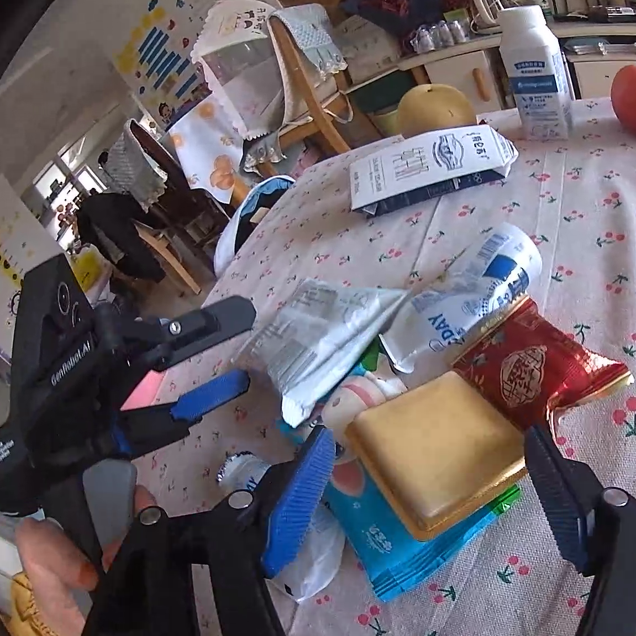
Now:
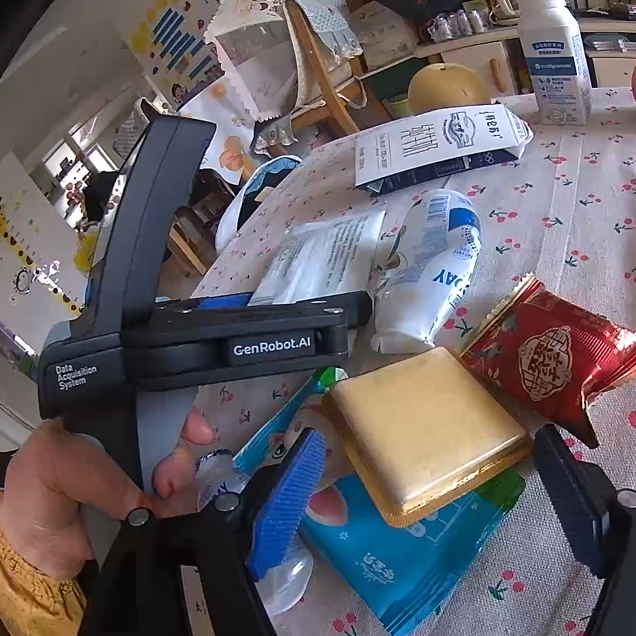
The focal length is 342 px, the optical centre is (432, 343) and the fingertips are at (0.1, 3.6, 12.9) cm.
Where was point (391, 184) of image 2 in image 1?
[385, 206]
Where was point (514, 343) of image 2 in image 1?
[499, 356]
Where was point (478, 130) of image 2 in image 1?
[466, 151]
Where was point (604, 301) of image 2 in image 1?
[587, 312]
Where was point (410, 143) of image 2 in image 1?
[402, 167]
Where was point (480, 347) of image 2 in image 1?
[472, 355]
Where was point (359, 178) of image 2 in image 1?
[356, 202]
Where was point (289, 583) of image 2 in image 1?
[313, 580]
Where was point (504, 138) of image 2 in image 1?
[491, 159]
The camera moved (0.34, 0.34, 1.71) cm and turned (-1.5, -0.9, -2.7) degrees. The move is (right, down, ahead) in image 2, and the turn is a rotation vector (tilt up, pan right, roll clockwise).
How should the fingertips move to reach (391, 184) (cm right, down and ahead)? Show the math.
Same point in image 1: (385, 206)
Lens distortion: too large to triangulate
Estimated depth ≈ 25.6 cm
Right of the camera ≈ -3.4 cm
Down from the camera ≈ -13.0 cm
From the fingertips = (right, down, depth) - fingertips = (-3.4, -13.0, 25.6) - (0.1, 3.6, 12.9) = (-3.5, -16.6, 12.7) cm
Is that point where the fingertips would close? no
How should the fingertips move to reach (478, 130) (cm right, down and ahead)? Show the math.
Same point in image 1: (466, 151)
Lens distortion: too large to triangulate
Estimated depth ≈ 21.9 cm
Right of the camera ≈ 3.4 cm
Down from the camera ≈ -16.1 cm
From the fingertips = (right, down, depth) - fingertips = (3.4, -16.1, 21.9) - (0.1, 3.6, 12.9) = (3.3, -19.7, 9.0) cm
Is that point where the fingertips would close? no
